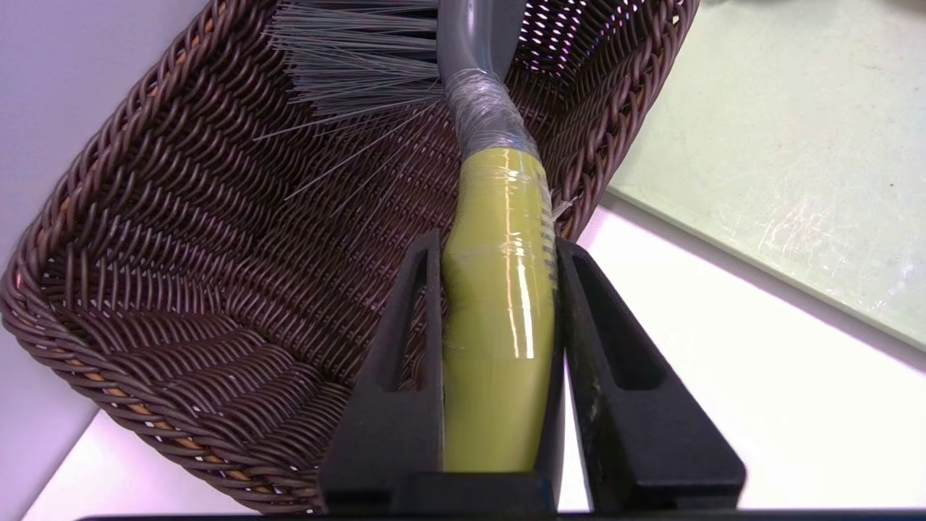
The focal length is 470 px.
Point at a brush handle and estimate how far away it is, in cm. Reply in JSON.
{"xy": [500, 252], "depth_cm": 10.6}
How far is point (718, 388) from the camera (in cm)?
26.1
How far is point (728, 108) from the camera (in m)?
0.297
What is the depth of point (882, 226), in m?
0.269
